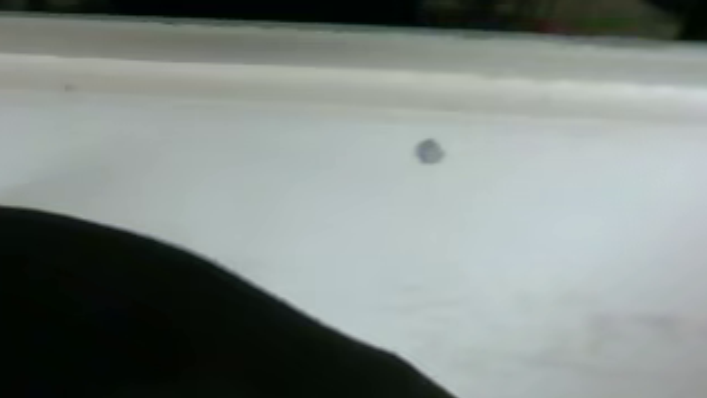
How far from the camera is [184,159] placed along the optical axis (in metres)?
0.50

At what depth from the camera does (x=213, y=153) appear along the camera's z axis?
49.7cm

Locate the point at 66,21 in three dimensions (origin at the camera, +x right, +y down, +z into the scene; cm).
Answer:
(-19.4, -11.9, 48.1)

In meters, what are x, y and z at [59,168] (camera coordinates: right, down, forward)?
(-0.212, -0.021, 0.510)

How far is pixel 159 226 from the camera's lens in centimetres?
53.9

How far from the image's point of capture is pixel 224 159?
1.637 ft

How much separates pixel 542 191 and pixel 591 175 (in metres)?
0.03

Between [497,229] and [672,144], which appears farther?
[497,229]

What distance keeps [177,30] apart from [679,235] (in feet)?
1.22

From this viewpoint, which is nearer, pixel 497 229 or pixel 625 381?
pixel 497 229

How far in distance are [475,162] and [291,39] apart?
14.6cm

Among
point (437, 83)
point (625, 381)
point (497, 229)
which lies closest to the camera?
point (437, 83)

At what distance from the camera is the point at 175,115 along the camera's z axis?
1.573 ft

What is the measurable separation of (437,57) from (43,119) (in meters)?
0.27

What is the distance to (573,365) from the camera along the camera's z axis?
0.61 metres

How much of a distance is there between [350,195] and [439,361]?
0.19 m

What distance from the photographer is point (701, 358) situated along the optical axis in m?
0.60

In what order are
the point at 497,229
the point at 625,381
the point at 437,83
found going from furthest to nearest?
the point at 625,381 → the point at 497,229 → the point at 437,83

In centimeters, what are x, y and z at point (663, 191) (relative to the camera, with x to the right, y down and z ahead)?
(20.7, -0.5, 49.9)

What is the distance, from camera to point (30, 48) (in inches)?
18.28

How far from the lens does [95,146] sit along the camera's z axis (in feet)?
1.63

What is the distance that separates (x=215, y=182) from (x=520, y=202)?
21.3cm

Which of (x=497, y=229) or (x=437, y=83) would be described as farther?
(x=497, y=229)
